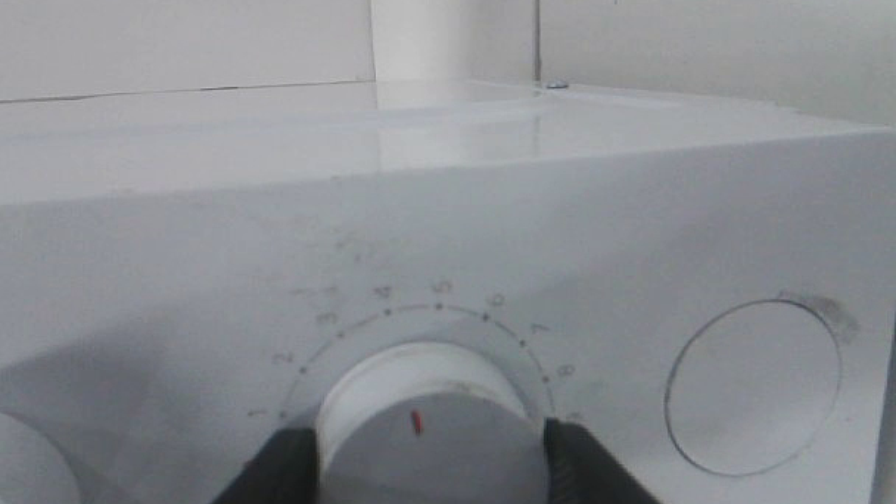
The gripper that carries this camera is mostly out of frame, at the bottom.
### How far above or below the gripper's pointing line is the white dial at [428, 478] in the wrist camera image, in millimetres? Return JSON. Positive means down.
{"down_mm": -7}

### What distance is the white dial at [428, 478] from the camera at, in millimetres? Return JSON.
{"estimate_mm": 110}

